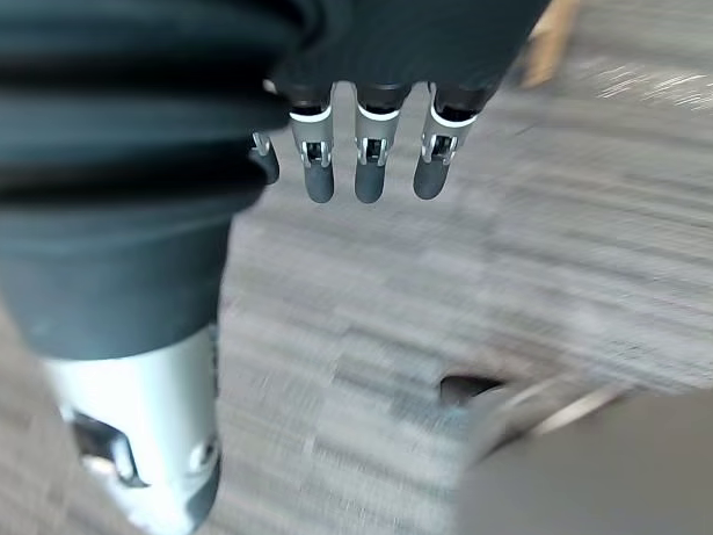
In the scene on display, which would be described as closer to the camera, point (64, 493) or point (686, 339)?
point (686, 339)

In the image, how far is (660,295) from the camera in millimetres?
501

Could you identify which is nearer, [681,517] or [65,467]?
[681,517]

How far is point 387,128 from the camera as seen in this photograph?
0.15 m

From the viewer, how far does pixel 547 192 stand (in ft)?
1.85

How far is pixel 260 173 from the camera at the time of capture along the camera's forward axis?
0.205 feet

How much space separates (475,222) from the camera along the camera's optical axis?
0.58 metres

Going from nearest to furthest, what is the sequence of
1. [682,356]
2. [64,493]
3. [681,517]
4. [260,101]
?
[260,101] → [681,517] → [682,356] → [64,493]

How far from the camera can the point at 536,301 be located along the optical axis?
20.98 inches

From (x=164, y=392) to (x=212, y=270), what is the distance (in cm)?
2.5

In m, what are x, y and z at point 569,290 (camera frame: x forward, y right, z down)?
(0.525, 0.315, 0.035)

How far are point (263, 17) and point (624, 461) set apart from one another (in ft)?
0.73

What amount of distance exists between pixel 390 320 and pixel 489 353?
15.9 centimetres

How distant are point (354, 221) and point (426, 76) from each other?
54.8cm

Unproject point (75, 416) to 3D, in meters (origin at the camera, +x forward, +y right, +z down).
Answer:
(0.062, -0.052, 0.028)

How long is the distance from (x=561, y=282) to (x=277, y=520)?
0.59 m

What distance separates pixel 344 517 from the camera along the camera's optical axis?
53.8 cm

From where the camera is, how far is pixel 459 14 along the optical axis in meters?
0.07

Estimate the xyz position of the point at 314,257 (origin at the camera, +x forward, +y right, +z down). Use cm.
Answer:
(62.9, -7.5, -1.8)

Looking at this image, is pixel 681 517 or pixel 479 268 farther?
pixel 479 268

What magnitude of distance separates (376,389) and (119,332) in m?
0.54

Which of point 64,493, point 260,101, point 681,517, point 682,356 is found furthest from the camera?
point 64,493

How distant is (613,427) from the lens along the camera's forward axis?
0.629 ft
